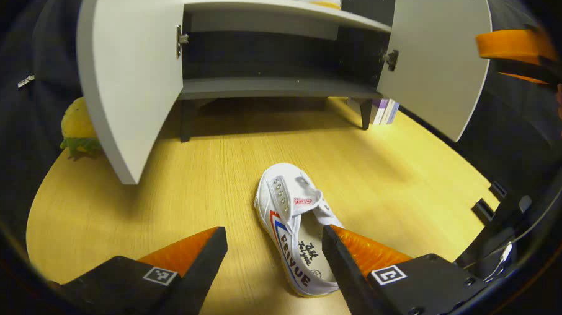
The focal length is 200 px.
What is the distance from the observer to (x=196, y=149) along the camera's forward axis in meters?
0.369

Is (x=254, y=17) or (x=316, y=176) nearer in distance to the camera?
(x=316, y=176)

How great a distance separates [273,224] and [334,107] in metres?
0.510

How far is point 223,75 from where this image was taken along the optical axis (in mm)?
385

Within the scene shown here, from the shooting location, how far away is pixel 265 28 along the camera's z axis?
467 millimetres

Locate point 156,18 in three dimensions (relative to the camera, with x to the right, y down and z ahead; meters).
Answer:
(-0.130, -0.161, 0.124)

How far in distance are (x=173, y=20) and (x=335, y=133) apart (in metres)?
0.439

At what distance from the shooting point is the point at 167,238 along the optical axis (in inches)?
8.52

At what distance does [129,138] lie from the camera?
0.125 metres

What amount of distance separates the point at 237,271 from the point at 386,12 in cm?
65.5

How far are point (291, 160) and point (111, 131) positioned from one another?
31.6cm

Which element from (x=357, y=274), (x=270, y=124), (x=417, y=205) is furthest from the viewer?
(x=270, y=124)

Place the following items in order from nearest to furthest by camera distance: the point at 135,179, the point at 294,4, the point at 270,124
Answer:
the point at 135,179, the point at 294,4, the point at 270,124

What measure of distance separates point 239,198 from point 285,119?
0.952 feet

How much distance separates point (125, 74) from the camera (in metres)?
0.102

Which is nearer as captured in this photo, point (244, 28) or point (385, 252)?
point (385, 252)

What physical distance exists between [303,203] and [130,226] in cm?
25.0

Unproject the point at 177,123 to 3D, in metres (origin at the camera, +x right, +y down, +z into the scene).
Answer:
(-0.253, -0.090, 0.431)

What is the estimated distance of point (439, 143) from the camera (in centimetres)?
53.5

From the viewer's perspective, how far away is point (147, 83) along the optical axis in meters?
0.150

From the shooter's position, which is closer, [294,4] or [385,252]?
[385,252]

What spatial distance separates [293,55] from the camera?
1.787ft

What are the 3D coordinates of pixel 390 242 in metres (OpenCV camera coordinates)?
(0.173, 0.158, 0.254)
